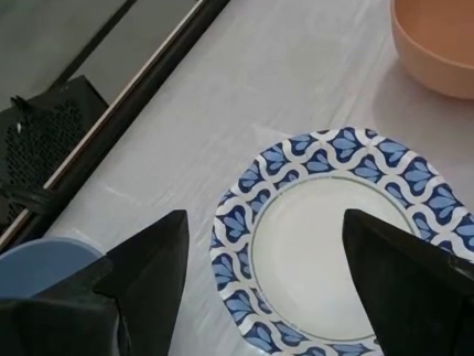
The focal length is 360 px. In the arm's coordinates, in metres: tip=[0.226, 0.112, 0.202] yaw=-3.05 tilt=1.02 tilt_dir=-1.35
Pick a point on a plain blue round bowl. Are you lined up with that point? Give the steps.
Plain blue round bowl: at (39, 262)
Going straight down, the gripper lands at: (300, 348)
Offset right in the image ≈ -0.195 m
Offset up in the image ≈ 0.058 m
Image right, in the arm's axes = (cos(yaw), sin(yaw)) = (cos(-3.05), sin(-3.05)) = (-0.996, -0.091)
Image up, in the arm's axes = (-sin(yaw), cos(yaw)) = (0.091, -0.996)
Move = offset right × image right + offset up × image up = -0.195 × (-0.996, -0.091) + 0.058 × (0.091, -0.996) = (0.199, -0.040) m
New position = tip + move = (0.226, 0.112) + (0.199, -0.040) = (0.425, 0.072) m
Distance to move = √(0.199² + (-0.040)²) = 0.203 m
Lined up (within 0.02 m)? 0.203 ≥ 0.02, so no
